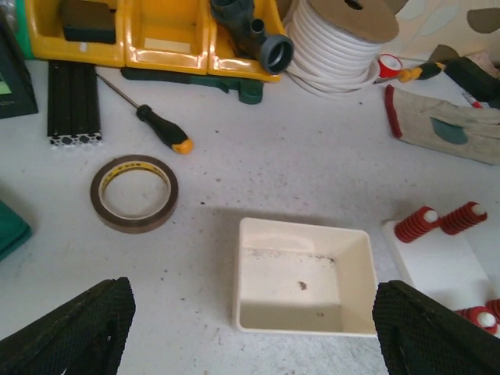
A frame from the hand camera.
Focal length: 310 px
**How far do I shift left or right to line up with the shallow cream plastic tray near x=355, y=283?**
11.5 centimeters to the right.

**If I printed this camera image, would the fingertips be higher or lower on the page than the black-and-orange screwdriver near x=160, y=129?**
Lower.

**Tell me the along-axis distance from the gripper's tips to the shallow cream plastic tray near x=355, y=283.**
Approx. 20.4 centimeters.

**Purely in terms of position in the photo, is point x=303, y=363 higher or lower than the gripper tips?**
Lower.

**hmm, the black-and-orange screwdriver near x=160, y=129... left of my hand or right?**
Left.

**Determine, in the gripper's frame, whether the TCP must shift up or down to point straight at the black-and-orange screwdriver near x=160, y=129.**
Down.

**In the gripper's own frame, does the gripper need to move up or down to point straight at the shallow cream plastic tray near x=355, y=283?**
Down.

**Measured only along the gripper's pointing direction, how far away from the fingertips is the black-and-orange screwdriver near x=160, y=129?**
Approx. 33.2 centimeters.

